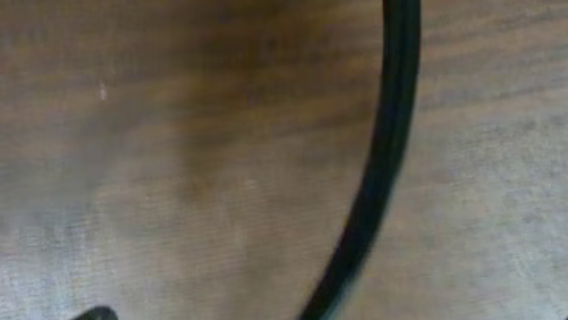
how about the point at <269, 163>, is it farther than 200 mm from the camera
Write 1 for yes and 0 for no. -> 0
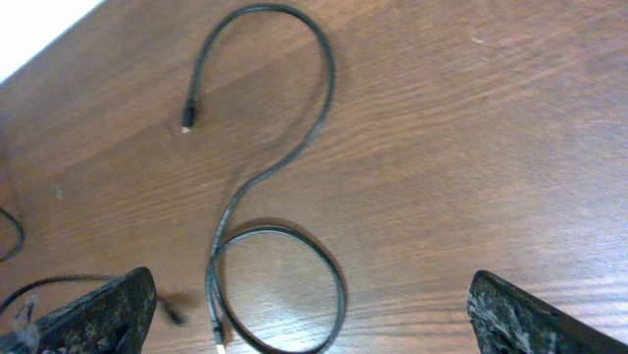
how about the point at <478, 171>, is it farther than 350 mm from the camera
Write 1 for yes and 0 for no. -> 0
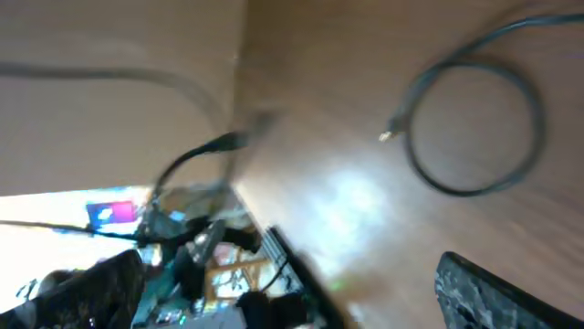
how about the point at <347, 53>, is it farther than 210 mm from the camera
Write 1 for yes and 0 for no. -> 1
